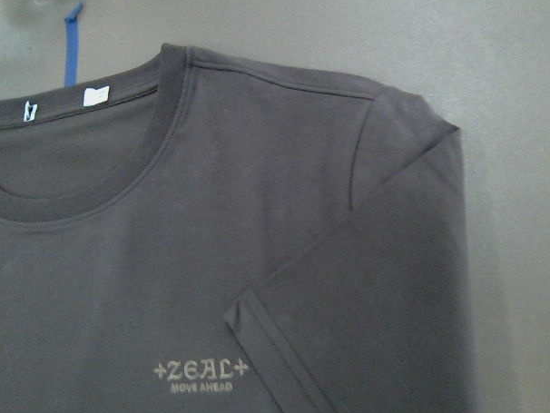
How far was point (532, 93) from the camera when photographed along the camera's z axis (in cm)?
22.7

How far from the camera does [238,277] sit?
0.239 meters

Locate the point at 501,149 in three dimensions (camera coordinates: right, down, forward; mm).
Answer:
(121, -31, 224)

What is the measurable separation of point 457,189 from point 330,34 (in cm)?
12.5

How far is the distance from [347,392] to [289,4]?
23.9 cm

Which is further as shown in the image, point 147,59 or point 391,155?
point 147,59

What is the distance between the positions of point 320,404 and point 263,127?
0.159 metres

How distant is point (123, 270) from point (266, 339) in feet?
0.324

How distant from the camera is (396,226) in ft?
0.742

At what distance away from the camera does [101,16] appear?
0.314 metres

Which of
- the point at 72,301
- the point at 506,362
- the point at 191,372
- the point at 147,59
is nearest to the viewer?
the point at 506,362

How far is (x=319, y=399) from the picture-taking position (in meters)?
0.213

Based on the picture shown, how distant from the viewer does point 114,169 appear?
0.909ft

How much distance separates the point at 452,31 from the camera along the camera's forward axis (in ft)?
0.811

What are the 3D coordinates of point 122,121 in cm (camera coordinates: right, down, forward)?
(-10.4, -5.8, 28.6)

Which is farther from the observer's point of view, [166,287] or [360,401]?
[166,287]

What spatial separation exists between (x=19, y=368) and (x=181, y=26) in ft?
0.810

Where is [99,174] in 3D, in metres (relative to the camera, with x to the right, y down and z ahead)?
(-0.117, -0.021, 0.279)

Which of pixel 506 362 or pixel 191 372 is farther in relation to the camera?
pixel 191 372

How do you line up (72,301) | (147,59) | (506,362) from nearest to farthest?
(506,362) < (72,301) < (147,59)

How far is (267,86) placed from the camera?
0.266 metres

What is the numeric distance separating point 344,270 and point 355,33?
148 millimetres

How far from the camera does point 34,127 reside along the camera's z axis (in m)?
0.303
